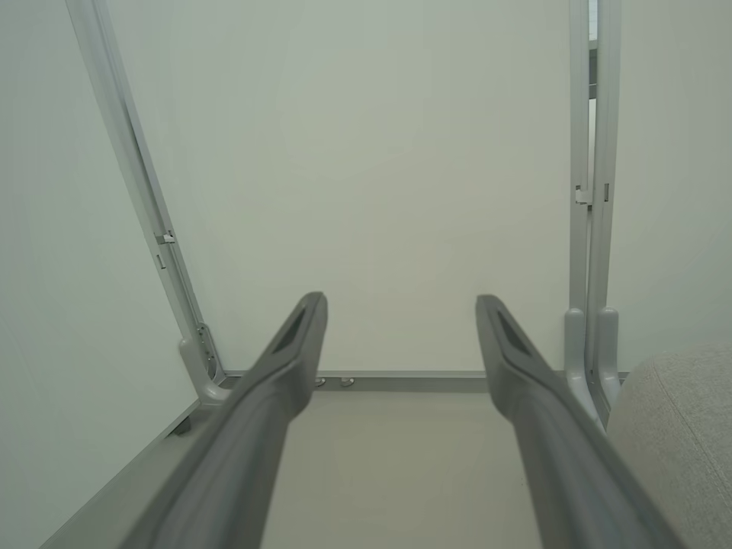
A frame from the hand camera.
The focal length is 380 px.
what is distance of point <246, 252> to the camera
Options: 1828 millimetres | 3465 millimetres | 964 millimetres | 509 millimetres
964 millimetres
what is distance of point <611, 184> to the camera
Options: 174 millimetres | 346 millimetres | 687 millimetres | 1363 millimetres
687 millimetres
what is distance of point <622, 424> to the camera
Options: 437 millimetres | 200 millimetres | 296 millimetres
437 millimetres
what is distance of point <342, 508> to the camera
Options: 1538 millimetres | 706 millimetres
706 millimetres
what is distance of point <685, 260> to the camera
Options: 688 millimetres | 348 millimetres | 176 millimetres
688 millimetres
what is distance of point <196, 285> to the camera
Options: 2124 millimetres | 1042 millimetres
1042 millimetres
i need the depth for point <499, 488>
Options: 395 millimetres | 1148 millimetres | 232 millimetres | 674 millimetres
674 millimetres
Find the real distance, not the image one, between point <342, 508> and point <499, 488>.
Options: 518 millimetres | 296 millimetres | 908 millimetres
296 millimetres
